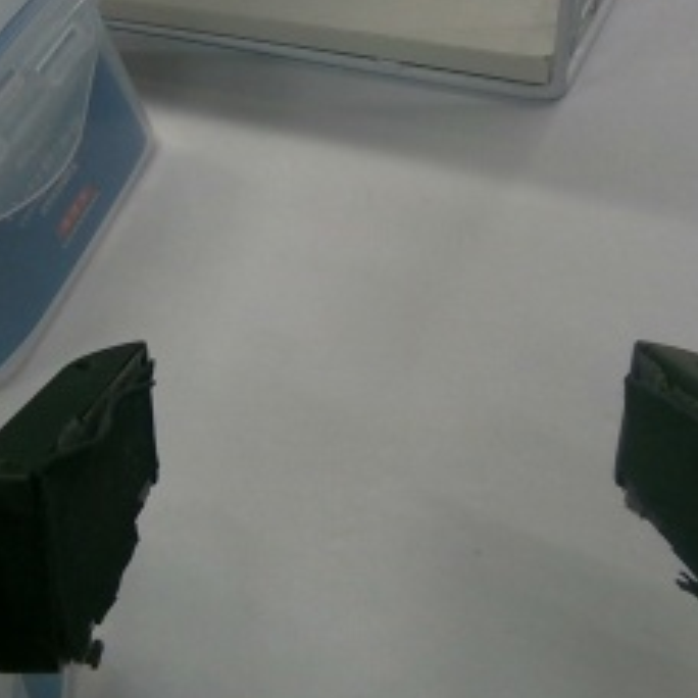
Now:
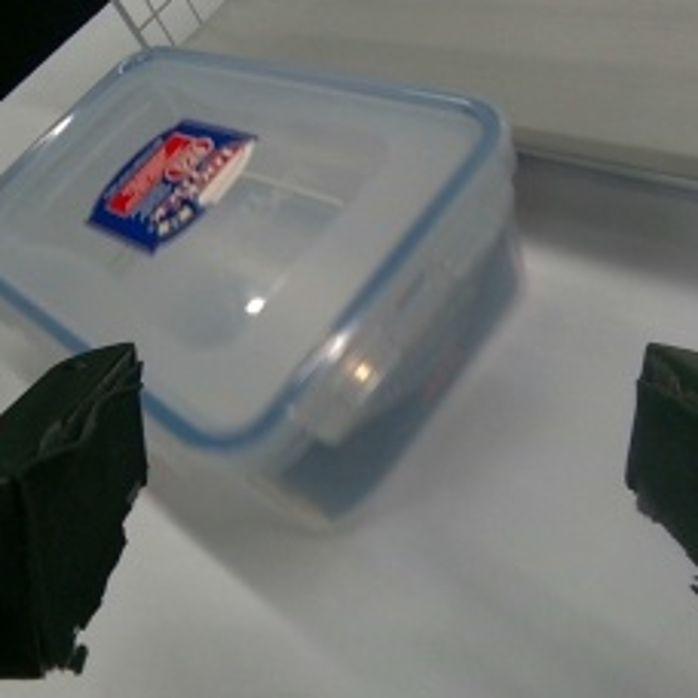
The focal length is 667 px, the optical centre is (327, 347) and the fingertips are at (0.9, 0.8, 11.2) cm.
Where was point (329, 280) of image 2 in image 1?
out of view
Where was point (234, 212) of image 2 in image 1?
out of view
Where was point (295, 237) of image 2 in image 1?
out of view
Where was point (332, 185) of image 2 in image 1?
out of view
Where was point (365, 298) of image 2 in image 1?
out of view
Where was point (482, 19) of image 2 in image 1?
out of view
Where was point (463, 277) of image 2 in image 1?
[63, 88]
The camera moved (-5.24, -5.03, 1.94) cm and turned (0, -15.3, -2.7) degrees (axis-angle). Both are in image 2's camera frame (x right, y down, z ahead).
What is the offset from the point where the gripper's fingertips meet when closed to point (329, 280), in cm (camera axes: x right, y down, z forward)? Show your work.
In image 1: out of view, so can't triangulate
Estimated depth ≈ 16.8 cm
Right of the camera = (x - centre x) × depth / focal length = (329 - 327) × 16.8 / 667 = 0.1 cm
Down from the camera = (y - centre y) × depth / focal length = (280 - 347) × 16.8 / 667 = -1.7 cm
From the fingertips = (right, down, depth) - fingertips = (0.1, -1.7, 16.8) - (0.9, 0.8, 11.2) = (-0.8, -2.5, 5.6) cm
If I closed now, would that point be between the fingertips? no
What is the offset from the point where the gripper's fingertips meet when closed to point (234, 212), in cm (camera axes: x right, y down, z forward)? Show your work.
In image 1: out of view, so can't triangulate
Estimated depth ≈ 19.6 cm
Right of the camera = (x - centre x) × depth / focal length = (234 - 327) × 19.6 / 667 = -2.7 cm
Down from the camera = (y - centre y) × depth / focal length = (212 - 347) × 19.6 / 667 = -4.0 cm
From the fingertips = (right, down, depth) - fingertips = (-2.7, -4.0, 19.6) - (0.9, 0.8, 11.2) = (-3.6, -4.8, 8.4) cm
If I closed now, would that point be between the fingertips? no
